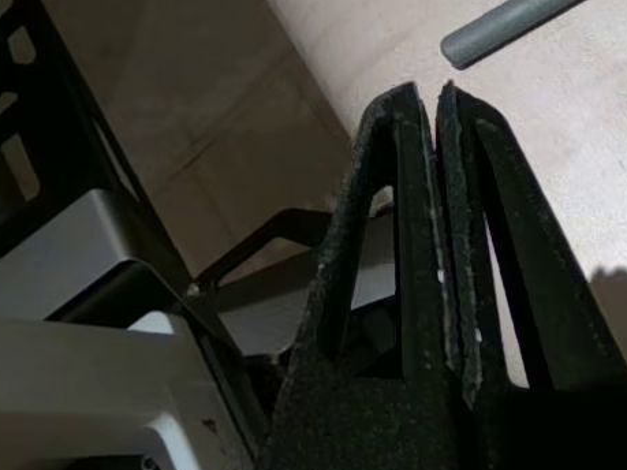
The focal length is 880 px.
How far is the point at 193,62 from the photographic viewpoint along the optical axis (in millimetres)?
1273

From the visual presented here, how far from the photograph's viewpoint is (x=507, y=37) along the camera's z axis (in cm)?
26.5

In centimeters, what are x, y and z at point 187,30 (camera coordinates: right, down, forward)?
(-18.1, -29.8, 127.9)

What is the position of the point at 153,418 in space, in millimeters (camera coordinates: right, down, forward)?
(-74, 85, 432)

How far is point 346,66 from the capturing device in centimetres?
30.2

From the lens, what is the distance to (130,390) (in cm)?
42.1

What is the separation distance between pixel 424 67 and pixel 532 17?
0.126ft

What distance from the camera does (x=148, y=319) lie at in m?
0.50

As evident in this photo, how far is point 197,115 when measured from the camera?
1.27 meters

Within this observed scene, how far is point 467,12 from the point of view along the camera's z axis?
0.28m

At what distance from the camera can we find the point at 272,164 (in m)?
1.21

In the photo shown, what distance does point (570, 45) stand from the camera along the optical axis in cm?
25.8

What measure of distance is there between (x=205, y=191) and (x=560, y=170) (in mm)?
1019

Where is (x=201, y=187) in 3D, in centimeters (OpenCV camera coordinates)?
(-15.4, -6.9, 125.1)
